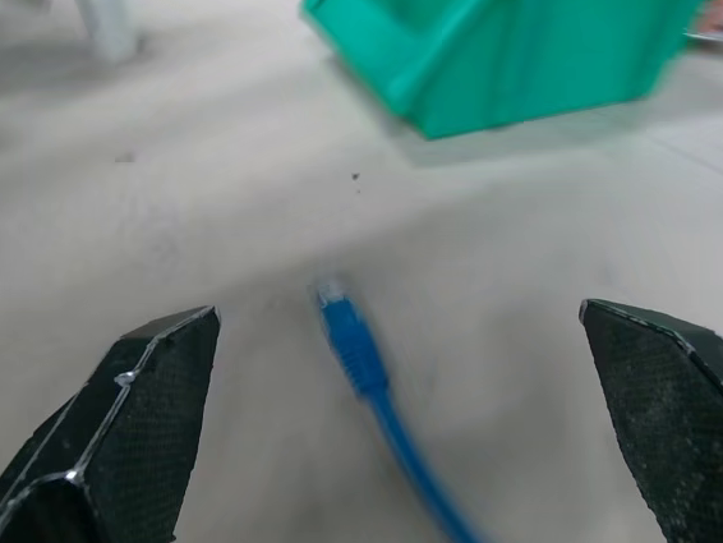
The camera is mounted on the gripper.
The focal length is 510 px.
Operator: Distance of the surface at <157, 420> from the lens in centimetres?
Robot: 7.2 cm
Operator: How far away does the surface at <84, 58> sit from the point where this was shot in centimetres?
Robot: 26.6 cm
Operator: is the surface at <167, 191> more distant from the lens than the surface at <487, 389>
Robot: Yep
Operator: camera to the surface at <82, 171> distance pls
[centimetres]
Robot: 19.4 cm
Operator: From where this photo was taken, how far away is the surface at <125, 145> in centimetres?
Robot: 20.7 cm
